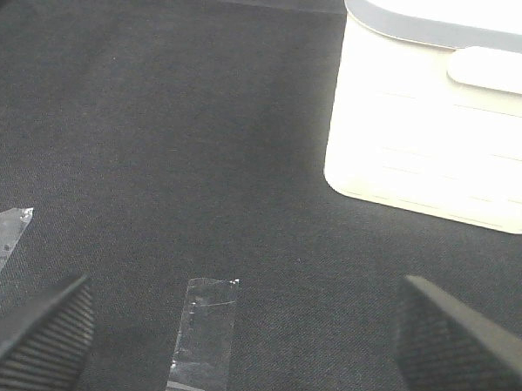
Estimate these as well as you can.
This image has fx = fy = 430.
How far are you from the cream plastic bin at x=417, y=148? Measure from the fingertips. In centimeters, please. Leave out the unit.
25.4

